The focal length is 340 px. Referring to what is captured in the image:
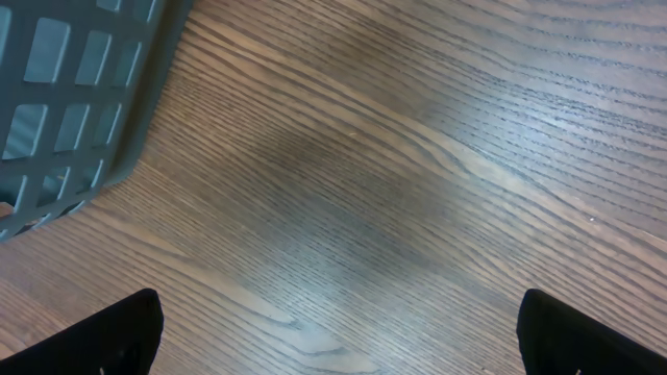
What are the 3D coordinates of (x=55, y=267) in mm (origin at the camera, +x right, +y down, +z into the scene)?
(-246, 69, 295)

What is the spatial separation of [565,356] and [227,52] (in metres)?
0.231

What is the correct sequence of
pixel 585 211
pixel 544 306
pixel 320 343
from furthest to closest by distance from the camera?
pixel 320 343, pixel 585 211, pixel 544 306

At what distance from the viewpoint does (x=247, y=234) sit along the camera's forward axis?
9.64 inches

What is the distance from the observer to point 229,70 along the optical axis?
22.5cm

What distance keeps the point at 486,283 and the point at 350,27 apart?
18.0 centimetres

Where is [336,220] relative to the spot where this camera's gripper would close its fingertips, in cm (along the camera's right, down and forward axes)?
(0.1, -1.3, 13.3)

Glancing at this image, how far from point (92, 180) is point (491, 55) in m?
0.248

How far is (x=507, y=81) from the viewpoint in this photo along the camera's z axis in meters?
0.190

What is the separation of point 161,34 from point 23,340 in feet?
1.075

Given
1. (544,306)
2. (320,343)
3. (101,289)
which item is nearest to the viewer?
(544,306)

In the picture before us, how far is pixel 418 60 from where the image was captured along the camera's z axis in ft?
0.651

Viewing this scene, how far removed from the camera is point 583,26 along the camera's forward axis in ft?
0.583

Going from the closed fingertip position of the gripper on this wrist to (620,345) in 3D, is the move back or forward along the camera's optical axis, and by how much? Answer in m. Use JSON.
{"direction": "back", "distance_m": 0.031}

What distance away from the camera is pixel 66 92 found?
5.99 inches

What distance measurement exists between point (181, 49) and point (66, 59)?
95 mm

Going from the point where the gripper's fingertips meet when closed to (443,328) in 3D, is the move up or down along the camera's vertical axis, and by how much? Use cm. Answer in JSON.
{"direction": "down", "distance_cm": 6.0}

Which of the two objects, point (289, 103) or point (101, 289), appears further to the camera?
point (101, 289)

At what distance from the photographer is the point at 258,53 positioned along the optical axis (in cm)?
21.8

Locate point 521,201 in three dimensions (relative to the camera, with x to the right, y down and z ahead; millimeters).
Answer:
(111, 8, 200)

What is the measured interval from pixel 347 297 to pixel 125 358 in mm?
169

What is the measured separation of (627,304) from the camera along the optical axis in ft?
0.651

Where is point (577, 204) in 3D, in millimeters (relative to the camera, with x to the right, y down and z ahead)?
(141, 9, 194)

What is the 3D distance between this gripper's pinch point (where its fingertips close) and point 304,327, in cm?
17.0

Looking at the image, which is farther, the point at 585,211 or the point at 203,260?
the point at 203,260

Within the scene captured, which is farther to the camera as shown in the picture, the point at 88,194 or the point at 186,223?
the point at 186,223

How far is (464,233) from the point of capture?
0.693 feet
